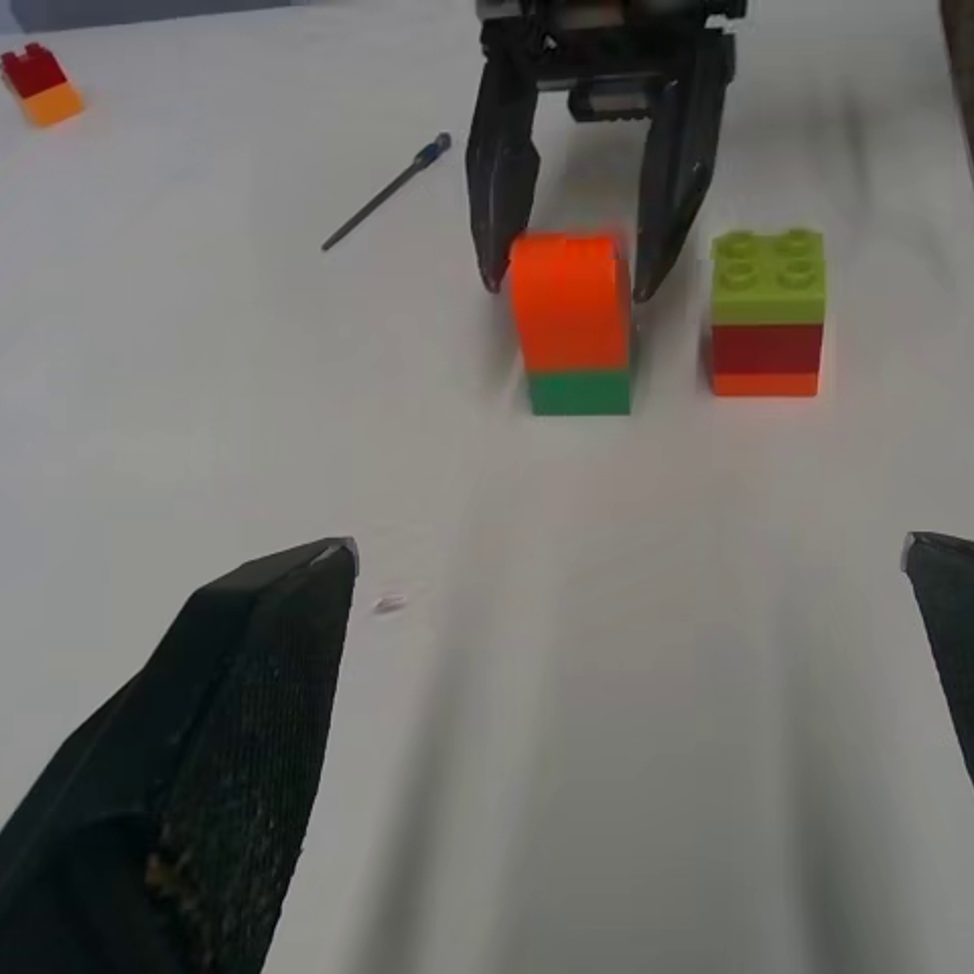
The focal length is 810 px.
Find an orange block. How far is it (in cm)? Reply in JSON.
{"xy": [569, 279], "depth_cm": 22.5}
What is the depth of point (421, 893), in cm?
16.4
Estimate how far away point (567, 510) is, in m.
0.23
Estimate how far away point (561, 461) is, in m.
0.24
